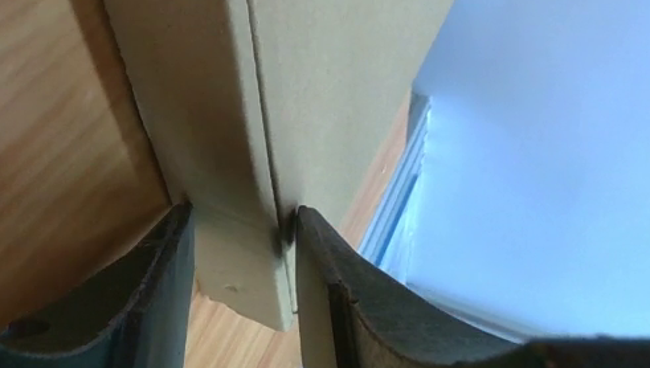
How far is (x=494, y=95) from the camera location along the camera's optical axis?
1.553 ft

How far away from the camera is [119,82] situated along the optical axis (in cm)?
11.4

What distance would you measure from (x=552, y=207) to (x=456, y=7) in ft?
0.69

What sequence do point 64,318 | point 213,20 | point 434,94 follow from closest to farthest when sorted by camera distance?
point 64,318
point 213,20
point 434,94

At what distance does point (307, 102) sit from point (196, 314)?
86mm

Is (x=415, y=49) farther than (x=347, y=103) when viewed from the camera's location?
Yes

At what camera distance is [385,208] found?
0.45 metres

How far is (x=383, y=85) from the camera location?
196 millimetres

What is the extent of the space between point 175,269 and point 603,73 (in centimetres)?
40.2

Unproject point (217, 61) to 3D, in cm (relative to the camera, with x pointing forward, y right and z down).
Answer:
(10.2, -2.0, -2.2)

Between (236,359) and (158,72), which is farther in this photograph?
(236,359)

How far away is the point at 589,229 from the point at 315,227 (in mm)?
476

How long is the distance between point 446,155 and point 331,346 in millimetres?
470

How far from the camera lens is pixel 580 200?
520 mm

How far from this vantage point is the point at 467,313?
701mm

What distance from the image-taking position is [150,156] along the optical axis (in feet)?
0.43

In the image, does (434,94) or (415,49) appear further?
(434,94)

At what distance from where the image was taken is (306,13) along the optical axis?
12.2cm

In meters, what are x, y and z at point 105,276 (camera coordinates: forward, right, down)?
(0.091, -0.036, 0.015)

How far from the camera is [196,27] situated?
98mm

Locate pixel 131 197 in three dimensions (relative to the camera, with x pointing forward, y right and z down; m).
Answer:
(0.130, -0.045, 0.003)

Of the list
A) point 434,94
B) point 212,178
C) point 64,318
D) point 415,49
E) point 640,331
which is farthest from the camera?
point 640,331

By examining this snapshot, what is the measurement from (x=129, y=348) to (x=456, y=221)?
558 mm
